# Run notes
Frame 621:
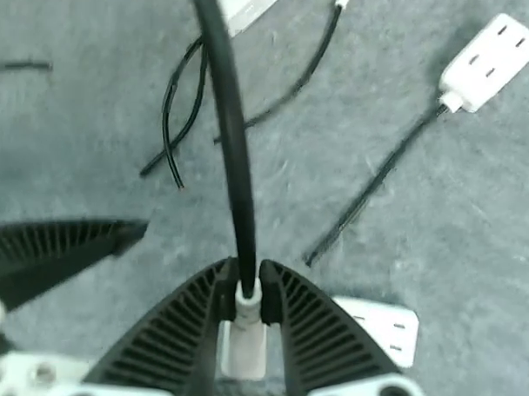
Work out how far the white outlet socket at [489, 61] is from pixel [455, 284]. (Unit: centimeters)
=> 12.6 cm
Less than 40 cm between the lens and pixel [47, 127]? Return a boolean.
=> true
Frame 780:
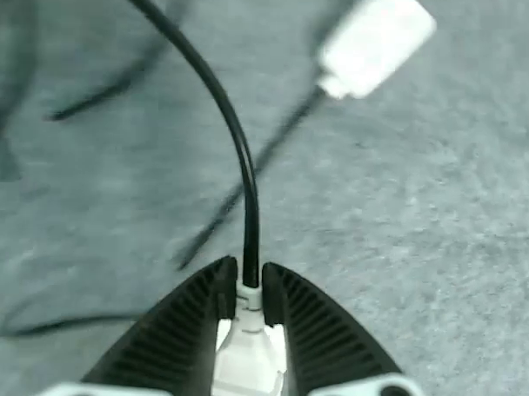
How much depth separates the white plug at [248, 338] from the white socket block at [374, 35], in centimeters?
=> 5.6 cm
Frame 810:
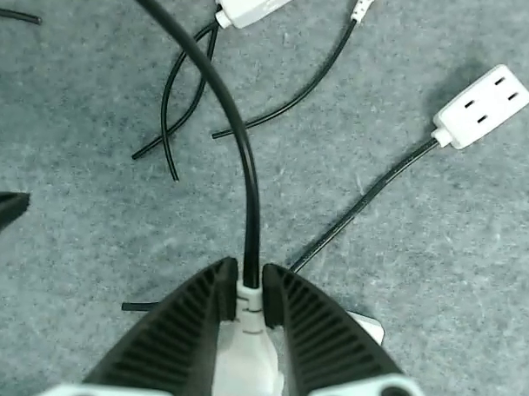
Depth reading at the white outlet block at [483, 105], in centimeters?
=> 23.1 cm
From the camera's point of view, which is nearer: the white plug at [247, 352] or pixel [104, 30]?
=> the white plug at [247, 352]
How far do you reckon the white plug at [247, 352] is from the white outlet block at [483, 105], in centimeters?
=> 20.1 cm
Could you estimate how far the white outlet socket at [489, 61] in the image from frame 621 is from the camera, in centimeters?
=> 21.3 cm
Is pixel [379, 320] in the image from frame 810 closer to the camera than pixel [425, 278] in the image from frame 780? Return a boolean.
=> false
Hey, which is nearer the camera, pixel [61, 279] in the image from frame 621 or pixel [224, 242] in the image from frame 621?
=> pixel [61, 279] in the image from frame 621
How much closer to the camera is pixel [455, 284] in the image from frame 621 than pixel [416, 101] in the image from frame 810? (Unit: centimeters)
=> 3.5 cm
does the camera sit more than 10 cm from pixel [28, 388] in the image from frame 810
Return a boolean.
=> true
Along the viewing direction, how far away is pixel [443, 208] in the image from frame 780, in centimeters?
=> 20.6 cm
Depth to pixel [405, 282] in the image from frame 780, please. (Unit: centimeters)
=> 21.3 cm
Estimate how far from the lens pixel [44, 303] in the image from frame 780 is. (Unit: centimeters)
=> 23.0 cm
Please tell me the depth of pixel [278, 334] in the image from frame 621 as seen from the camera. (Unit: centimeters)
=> 24.3 cm
